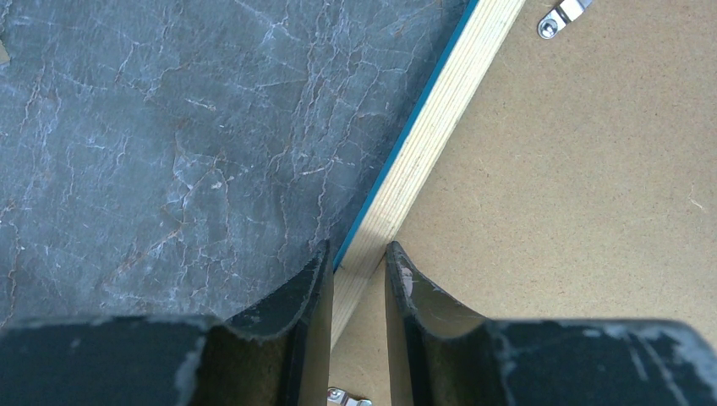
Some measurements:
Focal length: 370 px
Q1. Estimate, in the real 3D scene, the distance from pixel (418, 96) to pixel (383, 211). [centimetres]
A1. about 4.9 centimetres

Q2. If you stretched a string from pixel (409, 202) straight to pixel (24, 227), how long would it be? [centimetres]
A2. about 16.7 centimetres

Q3. From the viewpoint of this shot, is pixel (363, 189) under 30 centimetres away? Reply YES or NO.
A3. YES

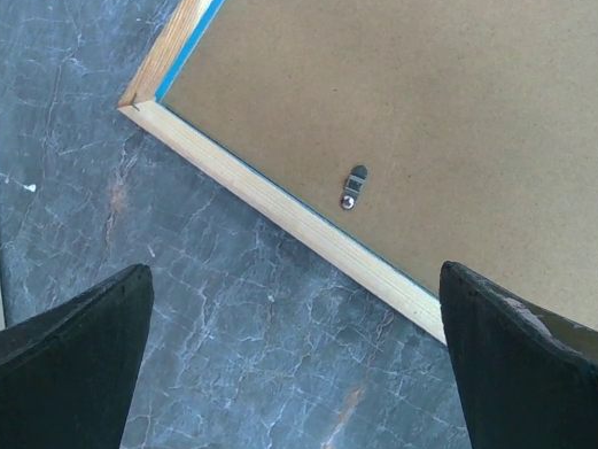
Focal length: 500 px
Q4. Estimate, in the real 3D scene, the distance from pixel (140, 255) to pixel (308, 91). [centimetres]
A4. about 12.8 centimetres

Q5. If you stretched a string from pixel (328, 101) straight to pixel (507, 185), how long would it be? [centimetres]
A5. about 9.7 centimetres

Q6. From the viewpoint of this shot, is pixel (460, 286) under 19 centimetres away? Reply YES or NO.
A6. YES

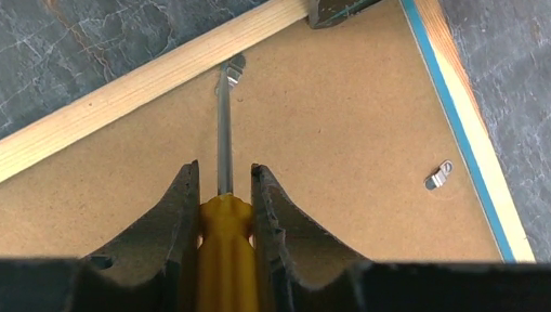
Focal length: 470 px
Q7. Estimate, in the real 3D scene, the distance from pixel (196, 33) to pixel (405, 200). [centimetres]
A7. about 14.6 centimetres

Q8. If you stretched a string from pixel (86, 3) straight to pixel (346, 193), how long would it be? [centimetres]
A8. about 15.8 centimetres

Q9. From the viewpoint of this shot, is pixel (405, 200) under 60 centimetres away? Reply YES or NO.
A9. YES

